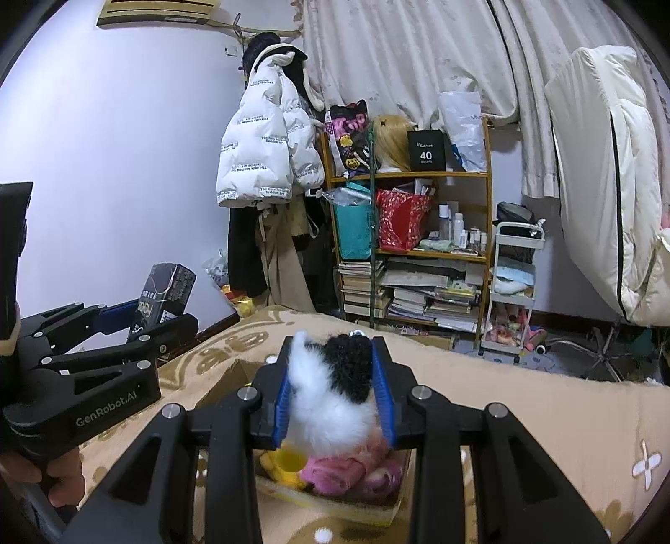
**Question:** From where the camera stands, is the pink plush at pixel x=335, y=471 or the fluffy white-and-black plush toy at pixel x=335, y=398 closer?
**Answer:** the fluffy white-and-black plush toy

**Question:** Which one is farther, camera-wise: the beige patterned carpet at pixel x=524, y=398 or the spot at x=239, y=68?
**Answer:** the spot at x=239, y=68

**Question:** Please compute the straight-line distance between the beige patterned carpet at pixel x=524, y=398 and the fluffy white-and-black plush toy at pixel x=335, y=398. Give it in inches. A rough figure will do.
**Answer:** 16 in

